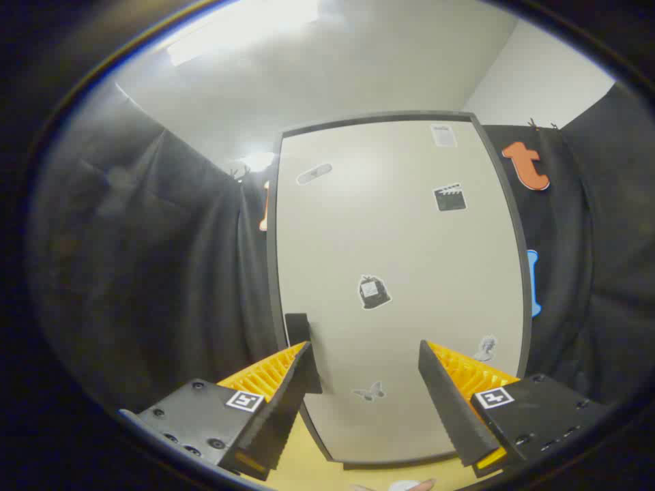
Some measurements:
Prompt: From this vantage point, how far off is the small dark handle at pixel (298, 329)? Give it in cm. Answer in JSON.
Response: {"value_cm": 26.6}

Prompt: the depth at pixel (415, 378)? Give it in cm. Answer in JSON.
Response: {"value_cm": 22.3}

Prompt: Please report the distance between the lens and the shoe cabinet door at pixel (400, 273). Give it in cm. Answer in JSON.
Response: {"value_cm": 26.0}

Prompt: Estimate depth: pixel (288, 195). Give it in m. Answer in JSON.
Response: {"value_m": 0.330}

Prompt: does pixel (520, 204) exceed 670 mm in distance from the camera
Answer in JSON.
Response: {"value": false}

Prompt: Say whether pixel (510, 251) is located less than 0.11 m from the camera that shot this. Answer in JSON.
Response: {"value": false}

